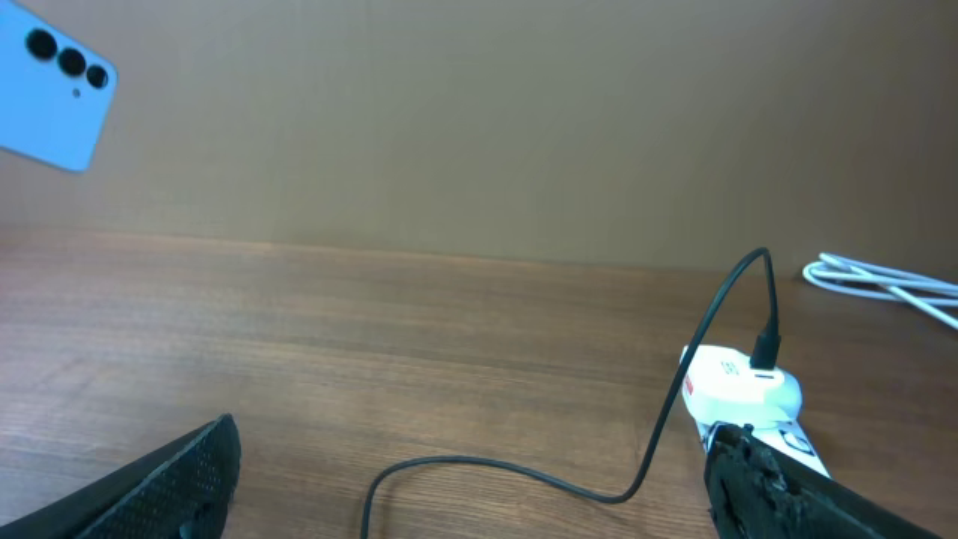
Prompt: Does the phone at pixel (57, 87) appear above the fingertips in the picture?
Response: Yes.

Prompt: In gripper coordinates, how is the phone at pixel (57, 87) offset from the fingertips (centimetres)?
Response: Left by 22.7 cm, up by 5.2 cm and forward by 20.4 cm.

